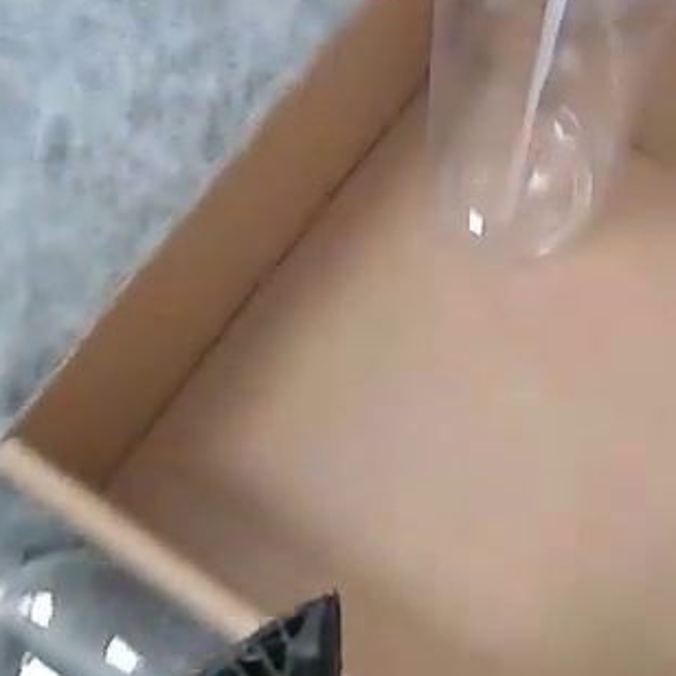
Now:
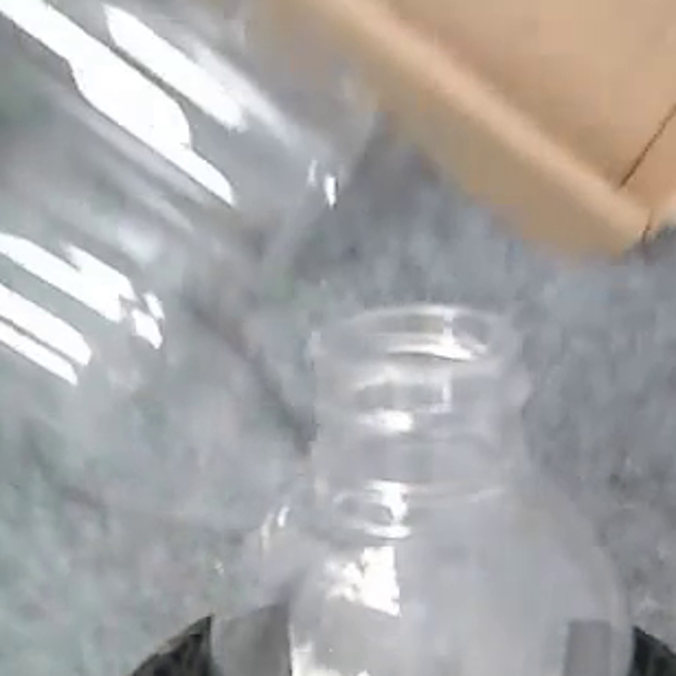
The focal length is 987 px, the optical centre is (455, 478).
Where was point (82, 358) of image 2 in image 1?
out of view
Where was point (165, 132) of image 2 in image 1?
out of view
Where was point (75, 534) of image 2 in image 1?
out of view
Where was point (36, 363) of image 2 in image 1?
out of view
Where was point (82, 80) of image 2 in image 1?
out of view
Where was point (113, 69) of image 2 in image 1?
out of view
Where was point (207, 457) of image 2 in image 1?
out of view
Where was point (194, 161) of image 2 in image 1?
out of view
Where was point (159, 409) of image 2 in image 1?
out of view
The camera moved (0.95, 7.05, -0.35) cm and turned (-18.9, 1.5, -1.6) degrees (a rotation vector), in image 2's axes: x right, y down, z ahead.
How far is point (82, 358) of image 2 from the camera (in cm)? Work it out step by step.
In image 1: out of view, so can't triangulate
Depth by eye ≈ 22.3 cm
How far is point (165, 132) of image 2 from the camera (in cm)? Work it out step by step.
In image 1: out of view, so can't triangulate
Depth by eye ≈ 22.3 cm
